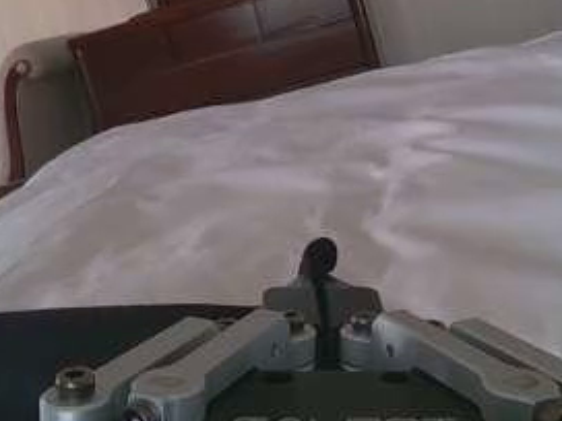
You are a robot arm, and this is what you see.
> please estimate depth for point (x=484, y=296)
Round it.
About 47 centimeters.
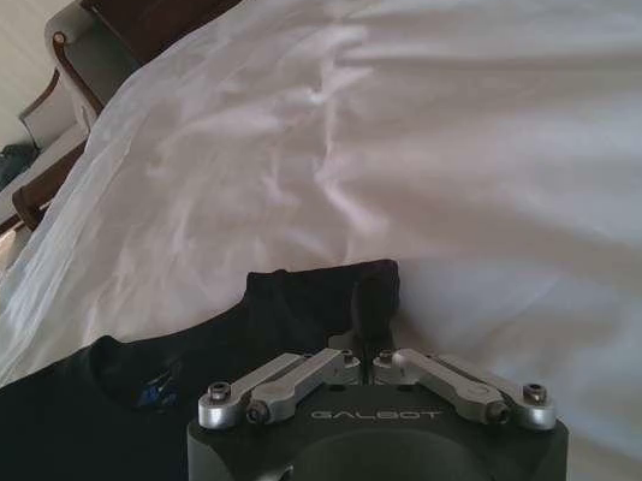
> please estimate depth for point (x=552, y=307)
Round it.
About 21 centimeters.
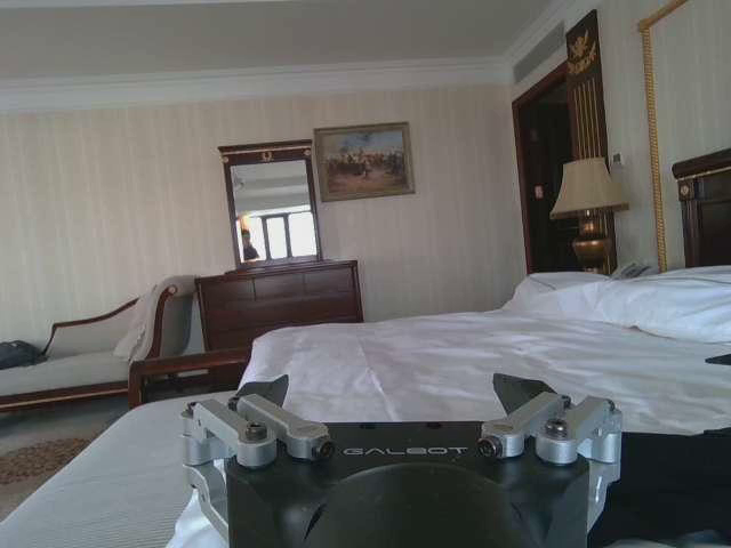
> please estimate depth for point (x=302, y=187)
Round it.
About 368 centimeters.
